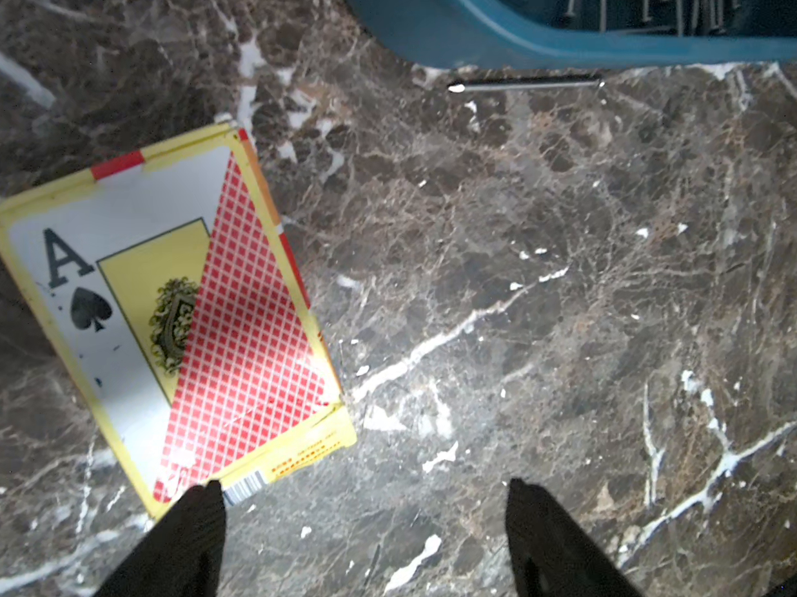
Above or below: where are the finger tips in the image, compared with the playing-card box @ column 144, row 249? In the image, the finger tips are below the playing-card box @ column 144, row 249.
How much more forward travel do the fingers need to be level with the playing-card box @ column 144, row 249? Approx. 0.044 m.
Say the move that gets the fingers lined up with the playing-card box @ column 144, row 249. Shift 0.061 m to the left and 0.037 m up.
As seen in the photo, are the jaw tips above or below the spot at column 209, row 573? The jaw tips appear above the spot at column 209, row 573 in the photo.
